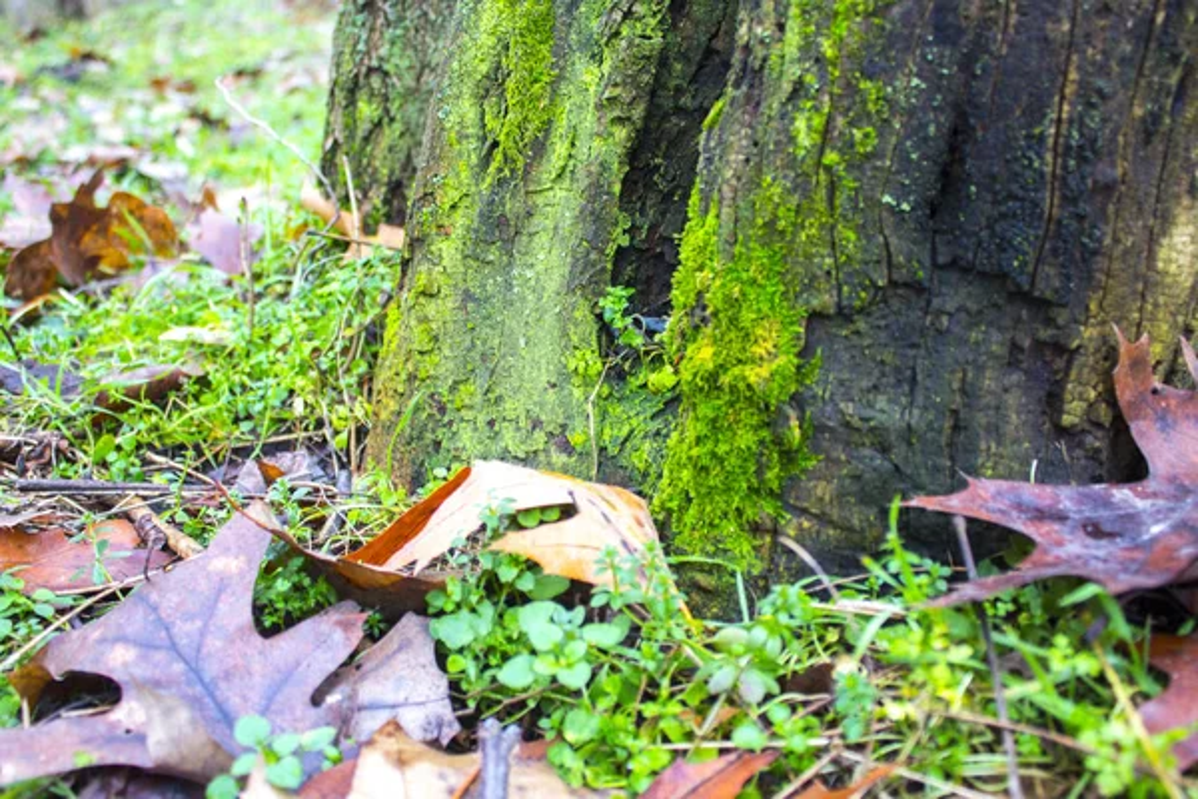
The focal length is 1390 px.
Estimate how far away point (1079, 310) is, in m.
0.473
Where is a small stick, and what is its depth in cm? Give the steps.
Position in the image: (274, 134)
Edges: (214, 82), (336, 192)
Size in pixels = sqrt((336 - 214)^2 + (192 - 82)^2) = 164 px
Real size: about 8.9 cm
Distance = focal length * real size / size in pixels = 1390 * 8.9 / 164 = 75.4 cm
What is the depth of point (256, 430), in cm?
66.4
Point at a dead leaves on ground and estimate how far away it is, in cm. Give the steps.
Position in the image: (536, 538)
Edges: (308, 558), (647, 510)
Size in pixels = sqrt((647 - 308)^2 + (558 - 510)^2) = 342 px
Real size: about 12.4 cm
Distance = focal length * real size / size in pixels = 1390 * 12.4 / 342 = 50.4 cm
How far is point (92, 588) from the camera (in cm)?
53.4
